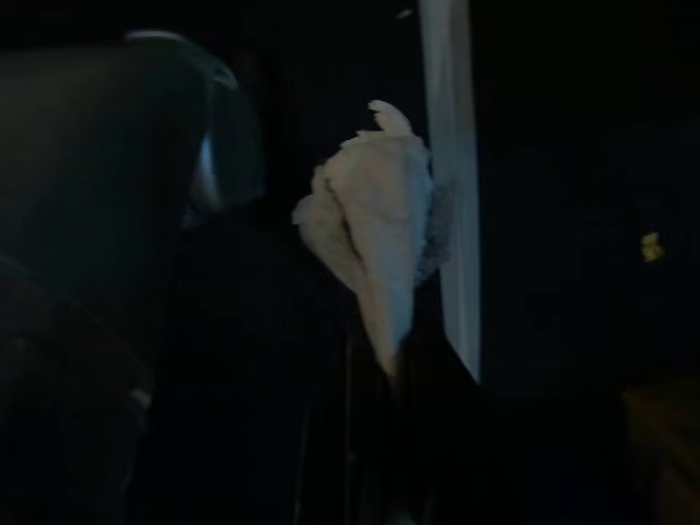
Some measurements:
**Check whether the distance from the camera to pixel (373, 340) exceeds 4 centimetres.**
Yes.

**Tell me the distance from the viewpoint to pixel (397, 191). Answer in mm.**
Roughly 90 millimetres.

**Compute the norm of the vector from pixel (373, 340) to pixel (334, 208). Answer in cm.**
Roughly 3.1 centimetres.

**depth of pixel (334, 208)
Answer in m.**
Roughly 0.095 metres.

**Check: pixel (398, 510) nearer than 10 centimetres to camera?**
Yes.

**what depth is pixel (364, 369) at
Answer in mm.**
Roughly 75 millimetres.

